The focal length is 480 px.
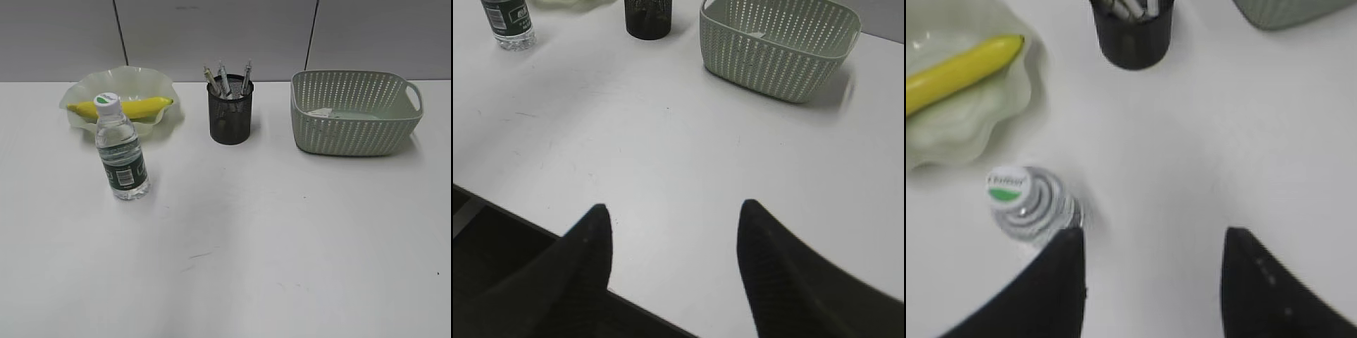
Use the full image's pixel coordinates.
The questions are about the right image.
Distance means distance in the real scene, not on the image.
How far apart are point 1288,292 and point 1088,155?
1.375 ft

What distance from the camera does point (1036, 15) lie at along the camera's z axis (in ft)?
1.775

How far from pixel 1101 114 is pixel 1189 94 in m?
0.096

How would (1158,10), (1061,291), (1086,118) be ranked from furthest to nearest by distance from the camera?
(1086,118) > (1158,10) > (1061,291)

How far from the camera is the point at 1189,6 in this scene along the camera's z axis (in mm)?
538

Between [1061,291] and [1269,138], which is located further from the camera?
[1269,138]

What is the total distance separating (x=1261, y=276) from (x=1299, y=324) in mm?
16

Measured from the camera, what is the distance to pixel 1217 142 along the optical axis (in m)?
0.498

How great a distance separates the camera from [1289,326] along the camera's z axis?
0.077 meters

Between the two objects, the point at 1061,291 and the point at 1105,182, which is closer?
the point at 1061,291

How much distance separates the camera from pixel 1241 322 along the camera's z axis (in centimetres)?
10.2

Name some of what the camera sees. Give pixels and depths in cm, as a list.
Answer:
- plate (987, 4): 48.8 cm
- banana (931, 89): 48.1 cm

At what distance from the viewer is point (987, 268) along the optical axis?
0.475m

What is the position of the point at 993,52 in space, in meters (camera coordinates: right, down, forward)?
(-0.135, -0.115, 0.471)

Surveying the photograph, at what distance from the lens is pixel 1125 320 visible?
460mm

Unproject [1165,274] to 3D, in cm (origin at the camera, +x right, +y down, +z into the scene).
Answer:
(3.2, 10.0, 46.8)

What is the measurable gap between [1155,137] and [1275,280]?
41.3 centimetres

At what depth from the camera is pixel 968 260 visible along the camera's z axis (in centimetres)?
47.8
